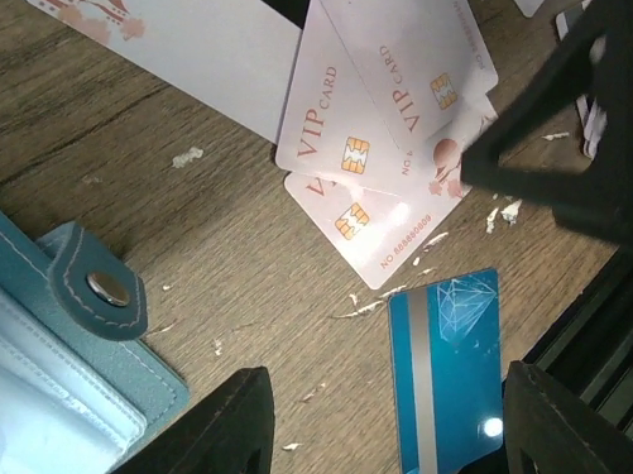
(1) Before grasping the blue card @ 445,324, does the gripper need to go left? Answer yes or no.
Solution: no
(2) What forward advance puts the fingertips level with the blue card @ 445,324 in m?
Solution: 0.092
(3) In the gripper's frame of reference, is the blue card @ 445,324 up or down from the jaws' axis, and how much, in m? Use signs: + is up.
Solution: -0.053
